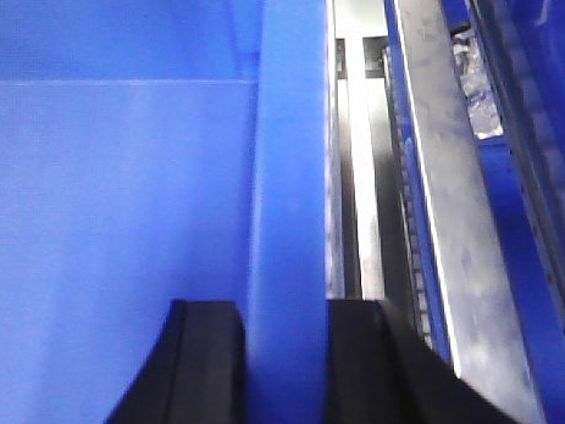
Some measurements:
Tell me the distance between the camera and the spot at (282, 59).
It's roughly 13.9cm from the lens.

Is the camera closer to the spot at (382, 378) than to the spot at (76, 9)? True or false?
true

Work out how far the spot at (382, 378) is from the spot at (281, 303).
Roughly 2.2cm.

